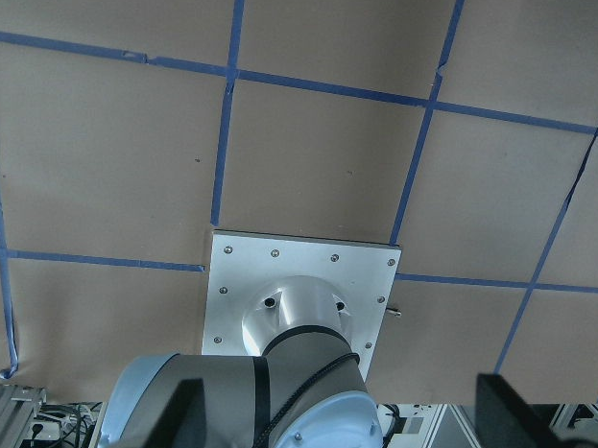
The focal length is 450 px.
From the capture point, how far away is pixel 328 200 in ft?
1.844

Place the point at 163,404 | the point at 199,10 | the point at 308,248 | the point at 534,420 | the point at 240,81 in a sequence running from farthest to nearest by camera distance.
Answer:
the point at 308,248 → the point at 240,81 → the point at 199,10 → the point at 163,404 → the point at 534,420

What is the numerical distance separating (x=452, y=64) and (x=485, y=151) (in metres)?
0.120

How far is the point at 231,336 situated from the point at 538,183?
0.462m

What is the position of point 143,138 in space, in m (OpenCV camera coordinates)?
(-0.173, -0.095, 0.499)

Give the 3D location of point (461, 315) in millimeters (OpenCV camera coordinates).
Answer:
(244, 137, 668)

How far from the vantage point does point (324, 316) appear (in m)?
0.565

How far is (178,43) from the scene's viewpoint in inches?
18.31

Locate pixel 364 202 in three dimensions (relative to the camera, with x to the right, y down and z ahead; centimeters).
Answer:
(8.4, -2.7, 57.0)

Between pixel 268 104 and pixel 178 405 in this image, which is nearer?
pixel 178 405

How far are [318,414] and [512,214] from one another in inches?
15.14

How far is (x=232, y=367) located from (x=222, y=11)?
36.7cm

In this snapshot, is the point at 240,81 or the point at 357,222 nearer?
the point at 240,81

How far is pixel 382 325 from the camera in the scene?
654 mm

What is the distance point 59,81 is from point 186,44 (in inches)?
5.37

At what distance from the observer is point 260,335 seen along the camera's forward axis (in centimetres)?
55.7

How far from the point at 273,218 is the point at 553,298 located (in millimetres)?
458

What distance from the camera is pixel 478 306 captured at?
66.7cm

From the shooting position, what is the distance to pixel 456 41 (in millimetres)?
504

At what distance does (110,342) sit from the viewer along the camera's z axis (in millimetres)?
600

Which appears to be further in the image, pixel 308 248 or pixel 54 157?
pixel 308 248

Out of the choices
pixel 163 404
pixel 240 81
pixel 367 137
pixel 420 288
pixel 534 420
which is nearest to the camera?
pixel 534 420

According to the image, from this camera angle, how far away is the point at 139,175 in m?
0.514
